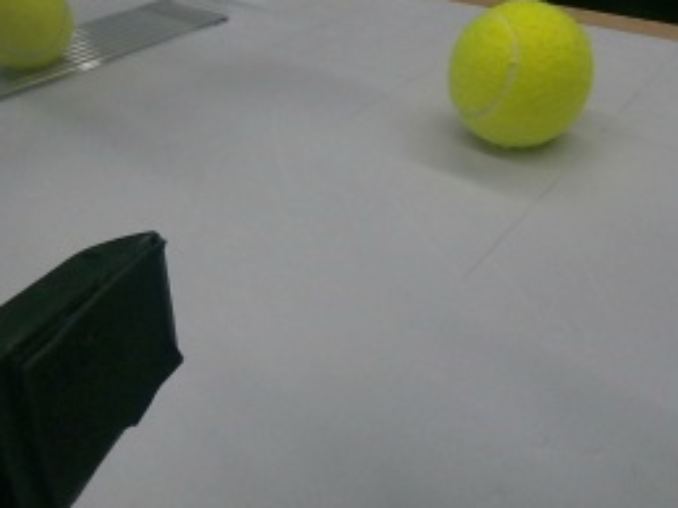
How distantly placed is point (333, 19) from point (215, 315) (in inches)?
12.48

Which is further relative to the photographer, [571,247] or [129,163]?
[129,163]

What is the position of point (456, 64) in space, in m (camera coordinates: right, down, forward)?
(0.053, -0.085, 0.247)

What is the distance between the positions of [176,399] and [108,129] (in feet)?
0.648

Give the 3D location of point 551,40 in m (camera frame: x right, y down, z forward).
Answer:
(0.088, -0.089, 0.225)

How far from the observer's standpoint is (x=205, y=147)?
294 millimetres

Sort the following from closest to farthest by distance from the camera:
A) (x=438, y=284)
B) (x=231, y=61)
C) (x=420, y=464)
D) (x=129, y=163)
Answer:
(x=420, y=464), (x=438, y=284), (x=129, y=163), (x=231, y=61)

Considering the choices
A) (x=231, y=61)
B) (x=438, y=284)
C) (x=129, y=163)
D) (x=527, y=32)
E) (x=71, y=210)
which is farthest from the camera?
(x=231, y=61)

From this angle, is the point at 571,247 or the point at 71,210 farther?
the point at 71,210

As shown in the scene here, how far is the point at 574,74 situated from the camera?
22.9 centimetres

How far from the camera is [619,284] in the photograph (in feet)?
0.629

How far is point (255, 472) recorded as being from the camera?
0.506 feet

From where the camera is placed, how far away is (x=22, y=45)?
0.360m

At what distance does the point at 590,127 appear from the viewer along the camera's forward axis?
278 mm

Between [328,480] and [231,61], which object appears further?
[231,61]

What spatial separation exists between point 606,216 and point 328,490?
6.03 inches

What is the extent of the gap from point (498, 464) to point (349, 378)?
0.050 m

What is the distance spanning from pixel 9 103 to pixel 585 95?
327mm

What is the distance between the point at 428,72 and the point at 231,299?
212 mm

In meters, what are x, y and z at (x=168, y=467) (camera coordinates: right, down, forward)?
(-0.044, 0.057, 0.158)

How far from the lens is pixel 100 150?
302 mm

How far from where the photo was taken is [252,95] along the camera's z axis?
1.119 ft

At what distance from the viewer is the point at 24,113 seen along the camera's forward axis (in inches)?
13.59
